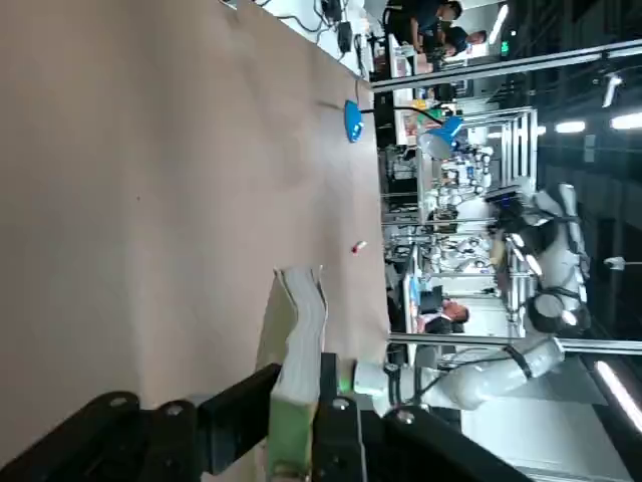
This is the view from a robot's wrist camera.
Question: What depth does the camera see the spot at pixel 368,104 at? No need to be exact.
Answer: around 61 in

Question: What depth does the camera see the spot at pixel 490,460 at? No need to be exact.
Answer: around 3 in

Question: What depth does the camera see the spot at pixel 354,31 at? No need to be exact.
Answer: around 51 in

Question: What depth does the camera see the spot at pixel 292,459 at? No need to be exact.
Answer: around 4 in

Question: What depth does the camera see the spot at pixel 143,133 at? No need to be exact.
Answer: around 17 in

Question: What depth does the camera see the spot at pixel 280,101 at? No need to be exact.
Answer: around 30 in

